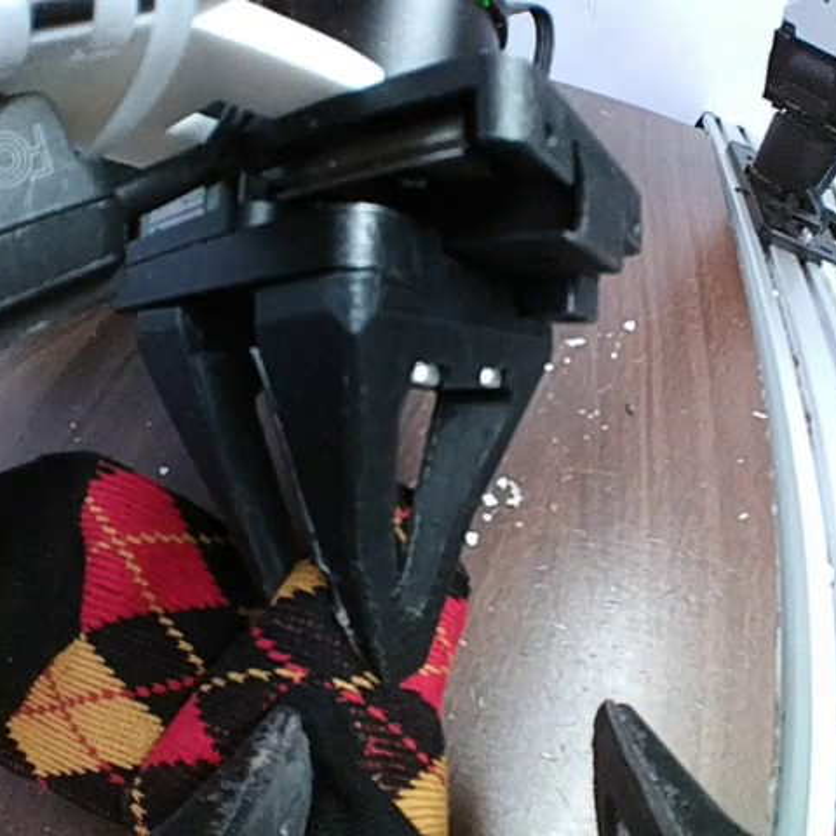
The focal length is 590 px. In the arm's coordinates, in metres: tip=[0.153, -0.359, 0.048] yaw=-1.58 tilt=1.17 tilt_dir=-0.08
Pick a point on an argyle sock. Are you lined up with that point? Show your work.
Argyle sock: at (107, 666)
Spot straight below the gripper: (444, 744)
Error right in the image ≈ -0.071 m
Error up in the image ≈ 0.008 m
Image right, in the arm's axes = (cos(yaw), sin(yaw)) = (cos(-1.58), sin(-1.58)) = (-0.009, -1.000)
Image up, in the arm's axes = (-sin(yaw), cos(yaw)) = (1.000, -0.009)
Move = error right × image right + error up × image up = -0.071 × (-0.009, -1.000) + 0.008 × (1.000, -0.009) = (0.009, 0.071) m
Goal = tip + move = (0.153, -0.359) + (0.009, 0.071) = (0.162, -0.288) m
Length of the move = √(0.009² + 0.071²) = 0.072 m
Lined up (within 0.02 m)? 0.072 ≥ 0.02, so no
